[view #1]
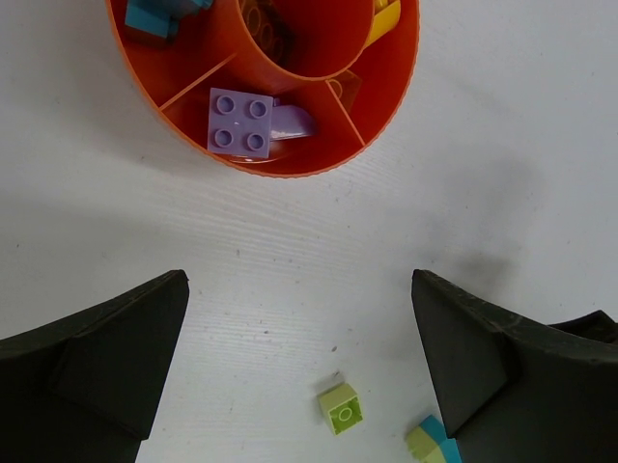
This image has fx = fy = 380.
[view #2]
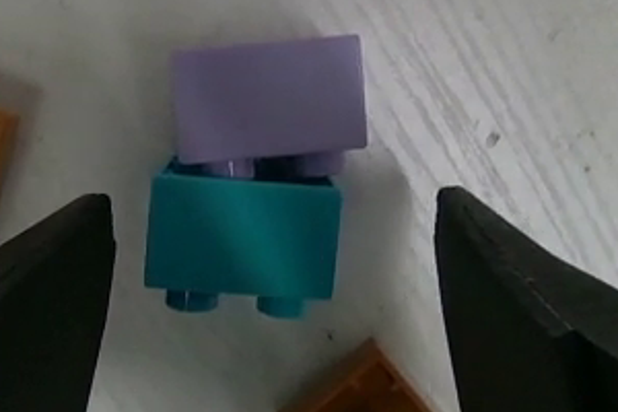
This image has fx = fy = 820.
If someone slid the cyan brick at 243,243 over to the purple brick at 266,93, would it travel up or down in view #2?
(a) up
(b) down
(a)
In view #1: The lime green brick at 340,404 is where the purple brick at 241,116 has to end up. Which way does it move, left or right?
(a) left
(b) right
(b)
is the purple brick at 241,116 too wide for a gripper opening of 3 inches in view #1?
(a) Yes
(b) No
(b)
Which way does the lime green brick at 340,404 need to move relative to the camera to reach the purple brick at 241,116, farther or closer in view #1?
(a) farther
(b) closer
(b)
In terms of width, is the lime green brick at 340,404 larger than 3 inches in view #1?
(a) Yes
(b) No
(b)
